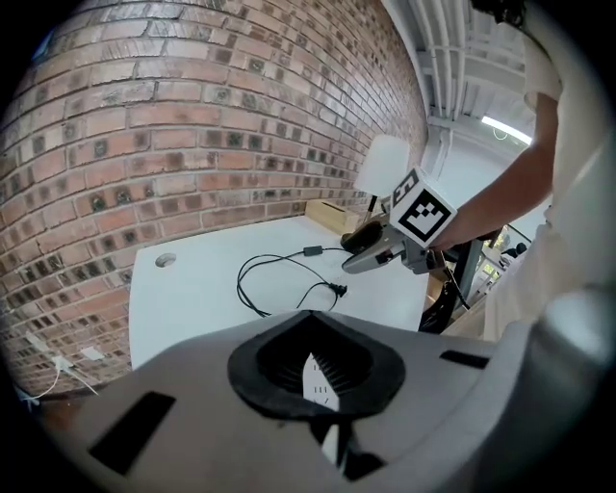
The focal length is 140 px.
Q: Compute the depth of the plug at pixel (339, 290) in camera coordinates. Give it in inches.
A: Approximately 12.4 inches.
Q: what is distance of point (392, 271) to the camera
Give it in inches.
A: Approximately 17.4 inches.
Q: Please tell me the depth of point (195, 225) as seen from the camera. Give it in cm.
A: Approximately 38.6 centimeters.
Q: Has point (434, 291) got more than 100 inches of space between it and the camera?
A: No.
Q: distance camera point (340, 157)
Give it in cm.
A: Approximately 71.0 centimeters.
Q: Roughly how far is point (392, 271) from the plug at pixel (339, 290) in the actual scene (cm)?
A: Approximately 24.5 centimeters.
